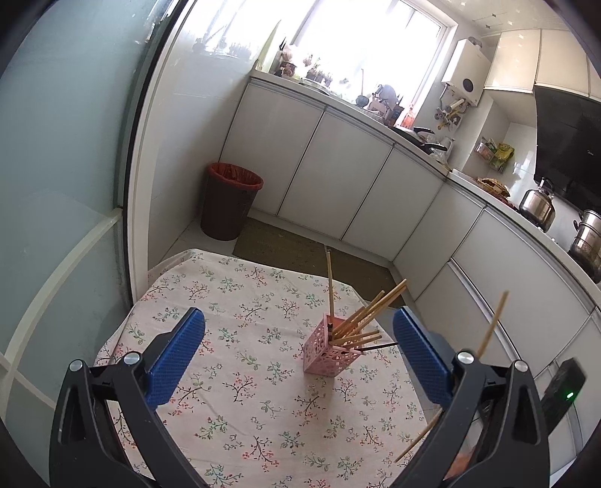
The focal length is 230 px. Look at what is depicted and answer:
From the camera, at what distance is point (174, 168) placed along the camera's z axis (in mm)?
612

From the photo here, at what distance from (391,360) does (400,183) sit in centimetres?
99.1

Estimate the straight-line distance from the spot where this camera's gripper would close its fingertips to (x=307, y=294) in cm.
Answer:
44.0

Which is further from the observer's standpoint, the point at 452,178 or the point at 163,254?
the point at 452,178

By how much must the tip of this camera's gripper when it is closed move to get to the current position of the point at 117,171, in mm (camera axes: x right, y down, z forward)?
(-236, -130, 86)

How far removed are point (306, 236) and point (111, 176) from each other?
3.954 ft

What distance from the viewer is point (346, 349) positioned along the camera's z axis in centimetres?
34.6

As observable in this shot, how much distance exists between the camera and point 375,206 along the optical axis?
125.8 centimetres

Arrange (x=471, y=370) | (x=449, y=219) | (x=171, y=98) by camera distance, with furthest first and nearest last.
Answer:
1. (x=449, y=219)
2. (x=171, y=98)
3. (x=471, y=370)

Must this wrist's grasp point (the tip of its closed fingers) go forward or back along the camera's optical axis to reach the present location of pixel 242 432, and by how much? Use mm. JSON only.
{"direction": "forward", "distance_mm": 120}

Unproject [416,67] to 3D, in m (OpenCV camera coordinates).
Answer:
(0.946, -1.472, 1.300)

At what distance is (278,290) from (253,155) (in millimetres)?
818

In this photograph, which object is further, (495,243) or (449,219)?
(449,219)

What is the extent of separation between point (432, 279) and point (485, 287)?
34.4 cm

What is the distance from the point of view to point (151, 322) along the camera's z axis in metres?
0.329

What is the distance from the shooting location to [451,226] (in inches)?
40.70

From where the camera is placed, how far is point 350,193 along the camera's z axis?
3.985 feet

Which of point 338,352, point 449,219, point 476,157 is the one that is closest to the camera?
point 338,352

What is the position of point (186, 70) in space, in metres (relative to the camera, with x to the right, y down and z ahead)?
(-0.274, -0.420, 0.380)

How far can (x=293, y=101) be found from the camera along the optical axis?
37.64 inches

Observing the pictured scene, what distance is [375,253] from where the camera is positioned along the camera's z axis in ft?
4.719

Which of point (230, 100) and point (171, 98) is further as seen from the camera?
point (230, 100)

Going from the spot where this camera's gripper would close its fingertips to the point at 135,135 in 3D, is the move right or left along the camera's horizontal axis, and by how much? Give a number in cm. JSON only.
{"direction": "left", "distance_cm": 20.0}

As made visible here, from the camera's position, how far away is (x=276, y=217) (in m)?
1.299

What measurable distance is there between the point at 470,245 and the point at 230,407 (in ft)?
3.630

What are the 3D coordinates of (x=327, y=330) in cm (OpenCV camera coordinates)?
(4.5, 14.3, 37.1)

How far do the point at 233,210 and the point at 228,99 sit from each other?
490 mm
